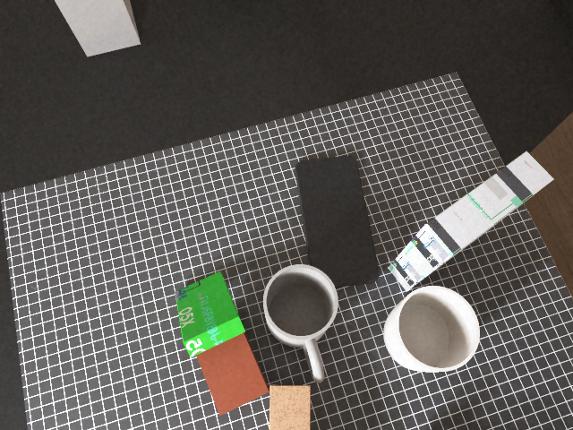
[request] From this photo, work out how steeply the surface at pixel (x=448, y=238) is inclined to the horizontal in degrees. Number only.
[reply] 0
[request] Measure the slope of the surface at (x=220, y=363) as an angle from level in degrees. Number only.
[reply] 0
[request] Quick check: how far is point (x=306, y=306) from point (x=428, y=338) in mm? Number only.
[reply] 126
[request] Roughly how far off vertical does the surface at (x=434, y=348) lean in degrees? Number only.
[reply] 90
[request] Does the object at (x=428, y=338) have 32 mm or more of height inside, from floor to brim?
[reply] Yes.
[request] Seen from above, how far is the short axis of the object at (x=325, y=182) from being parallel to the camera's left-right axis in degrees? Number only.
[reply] 9
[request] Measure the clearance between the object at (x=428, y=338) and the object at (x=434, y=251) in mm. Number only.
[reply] 8
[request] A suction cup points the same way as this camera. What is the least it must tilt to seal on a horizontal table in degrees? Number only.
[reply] 20
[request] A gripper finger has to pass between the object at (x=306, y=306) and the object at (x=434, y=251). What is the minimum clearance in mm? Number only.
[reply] 75
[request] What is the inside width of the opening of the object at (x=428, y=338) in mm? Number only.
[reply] 69
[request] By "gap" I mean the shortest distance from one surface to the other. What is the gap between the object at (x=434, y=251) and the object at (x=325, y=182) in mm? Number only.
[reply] 11
